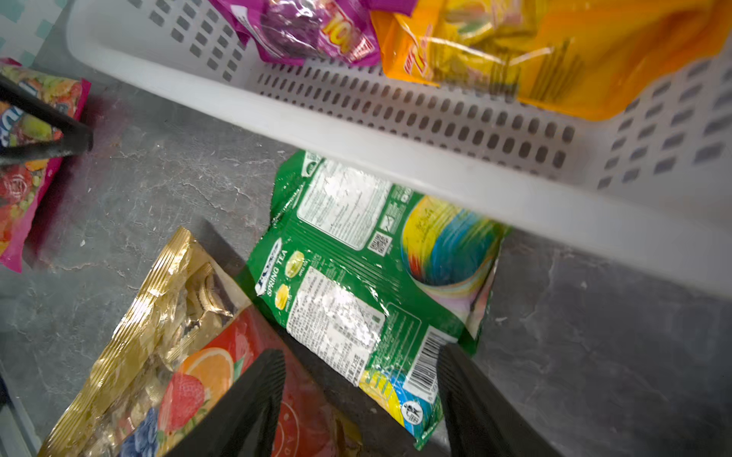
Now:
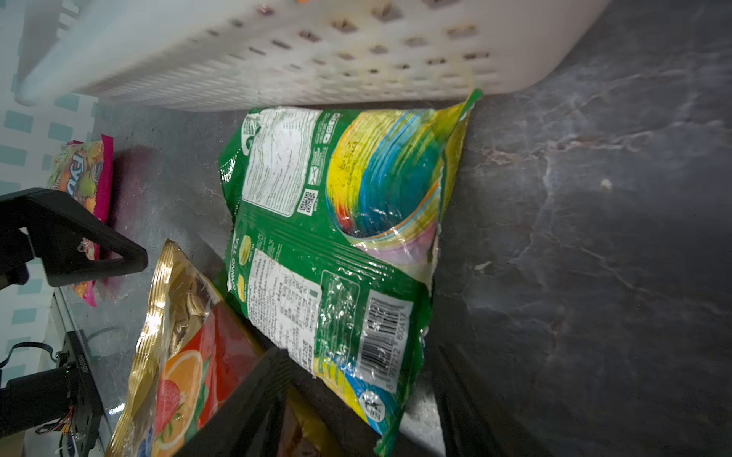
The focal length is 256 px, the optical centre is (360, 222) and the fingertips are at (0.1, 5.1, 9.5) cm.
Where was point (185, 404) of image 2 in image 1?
[210, 401]
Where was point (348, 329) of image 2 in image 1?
[404, 352]
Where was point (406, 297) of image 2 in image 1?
[456, 335]
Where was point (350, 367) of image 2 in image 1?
[399, 381]
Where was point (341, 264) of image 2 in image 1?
[406, 301]
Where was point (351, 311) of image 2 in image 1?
[410, 339]
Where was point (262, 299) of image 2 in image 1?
[313, 312]
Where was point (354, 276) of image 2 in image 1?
[417, 313]
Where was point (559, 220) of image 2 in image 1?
[554, 300]
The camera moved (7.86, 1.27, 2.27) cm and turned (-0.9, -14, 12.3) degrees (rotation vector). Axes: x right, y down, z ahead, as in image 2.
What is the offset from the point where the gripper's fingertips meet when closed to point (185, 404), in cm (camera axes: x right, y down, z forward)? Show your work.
Same point in image 1: (210, 401)
Lens distortion: small
With the camera's turn undone = (210, 401) rotated by (0.9, 14, -12.3) degrees = (321, 399)
Shift in x = 321 − 185 = 136 px
Pixels from centre = 321 − 360 = -39 px
Depth = (focal length × move right − pixels from centre × move ahead) ÷ shift = (256 × 7.86 − (-39) × 2.27) ÷ 136 = (2012.16 − (-88.53)) ÷ 136 = 2100.69 ÷ 136 = 15.4 cm
Right of the camera ≈ -10.6 cm
Down from the camera ≈ 10.3 cm
From the fingertips = (right, down, depth) − fingertips = (-10.6, 10.3, 15.4) − (0.1, 5.1, 9.5) = (-10.7, 5.2, 5.9) cm
Between the fingers? no
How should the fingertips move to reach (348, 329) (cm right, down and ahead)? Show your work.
Same point in image 1: (404, 352)
Lens distortion: small
With the camera's turn undone = (404, 352) rotated by (0.9, 14, -12.3) degrees = (501, 338)
Shift in x = 501 − 348 = 153 px
Pixels from centre = 501 − 360 = 141 px
Depth = (focal length × move right − pixels from centre × move ahead) ÷ shift = (256 × 7.86 − 141 × 2.27) ÷ 153 = (2012.16 − 320.07) ÷ 153 = 1692.09 ÷ 153 = 11.1 cm
Right of the camera ≈ -0.5 cm
Down from the camera ≈ 4.3 cm
From the fingertips = (right, down, depth) − fingertips = (-0.5, 4.3, 11.1) − (0.1, 5.1, 9.5) = (-0.6, -0.8, 1.6) cm
Between the fingers? no
